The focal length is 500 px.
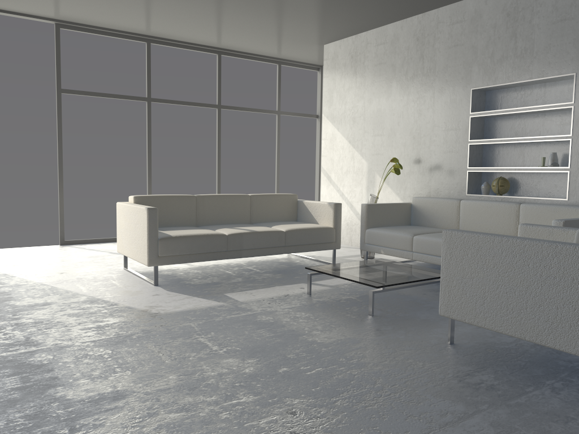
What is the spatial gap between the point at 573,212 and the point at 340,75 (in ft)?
10.9

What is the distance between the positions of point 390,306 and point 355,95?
131 inches

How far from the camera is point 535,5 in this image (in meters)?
4.11

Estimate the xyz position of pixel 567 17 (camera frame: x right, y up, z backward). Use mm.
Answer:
(2168, 1555, -3911)

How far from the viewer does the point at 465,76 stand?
4.69 meters

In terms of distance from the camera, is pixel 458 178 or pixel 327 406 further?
pixel 458 178

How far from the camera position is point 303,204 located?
5114 millimetres

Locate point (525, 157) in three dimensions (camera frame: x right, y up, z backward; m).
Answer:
(2.09, 0.53, -4.46)

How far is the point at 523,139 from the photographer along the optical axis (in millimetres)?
4237

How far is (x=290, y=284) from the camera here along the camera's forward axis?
390 cm

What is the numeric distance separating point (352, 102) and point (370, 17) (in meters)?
1.03

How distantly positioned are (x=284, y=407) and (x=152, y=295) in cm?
190

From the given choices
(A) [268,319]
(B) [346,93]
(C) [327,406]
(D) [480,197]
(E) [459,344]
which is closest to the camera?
(C) [327,406]

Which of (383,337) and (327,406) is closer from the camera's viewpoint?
(327,406)

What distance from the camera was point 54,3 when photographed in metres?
4.96

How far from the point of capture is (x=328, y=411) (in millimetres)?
1816

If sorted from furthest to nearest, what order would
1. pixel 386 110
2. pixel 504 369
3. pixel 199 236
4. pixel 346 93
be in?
pixel 346 93 → pixel 386 110 → pixel 199 236 → pixel 504 369

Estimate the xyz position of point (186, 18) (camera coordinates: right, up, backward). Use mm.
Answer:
(-1097, 2125, -5362)

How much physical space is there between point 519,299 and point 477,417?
615 millimetres

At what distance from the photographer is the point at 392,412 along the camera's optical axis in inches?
71.6

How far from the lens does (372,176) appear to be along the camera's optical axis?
226 inches

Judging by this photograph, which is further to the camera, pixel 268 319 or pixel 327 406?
pixel 268 319

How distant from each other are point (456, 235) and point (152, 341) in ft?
5.23
